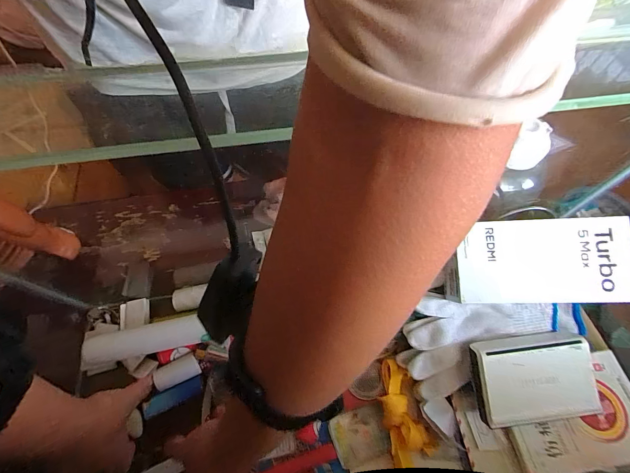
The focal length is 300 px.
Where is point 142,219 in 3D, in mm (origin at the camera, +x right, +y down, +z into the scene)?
(-315, -31, 552)

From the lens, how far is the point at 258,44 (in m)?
0.383

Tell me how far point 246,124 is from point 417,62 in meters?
0.475

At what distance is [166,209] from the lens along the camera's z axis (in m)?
0.563

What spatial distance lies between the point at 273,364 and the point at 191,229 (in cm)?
45.1

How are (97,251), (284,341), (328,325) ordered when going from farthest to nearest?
1. (97,251)
2. (284,341)
3. (328,325)

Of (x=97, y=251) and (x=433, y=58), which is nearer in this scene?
(x=433, y=58)

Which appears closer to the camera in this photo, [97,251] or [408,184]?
[408,184]

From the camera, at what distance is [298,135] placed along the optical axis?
12.8cm

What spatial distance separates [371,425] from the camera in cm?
39.3

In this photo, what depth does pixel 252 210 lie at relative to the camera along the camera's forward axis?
55.8cm

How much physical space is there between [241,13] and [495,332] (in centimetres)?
49.5

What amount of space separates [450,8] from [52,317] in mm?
572

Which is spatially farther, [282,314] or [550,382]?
[550,382]

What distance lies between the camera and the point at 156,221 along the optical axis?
552 mm

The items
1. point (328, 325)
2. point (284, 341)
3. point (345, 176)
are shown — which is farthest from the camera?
point (284, 341)

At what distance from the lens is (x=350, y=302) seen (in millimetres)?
110

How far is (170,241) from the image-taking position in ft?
1.767

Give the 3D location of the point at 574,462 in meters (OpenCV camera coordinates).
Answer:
(0.295, 0.257, 0.344)

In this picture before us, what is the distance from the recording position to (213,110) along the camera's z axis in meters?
0.449

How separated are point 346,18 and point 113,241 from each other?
58.3 cm

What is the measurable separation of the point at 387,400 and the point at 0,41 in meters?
1.111

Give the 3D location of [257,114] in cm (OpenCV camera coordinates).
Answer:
(-9.5, -20.1, 50.1)
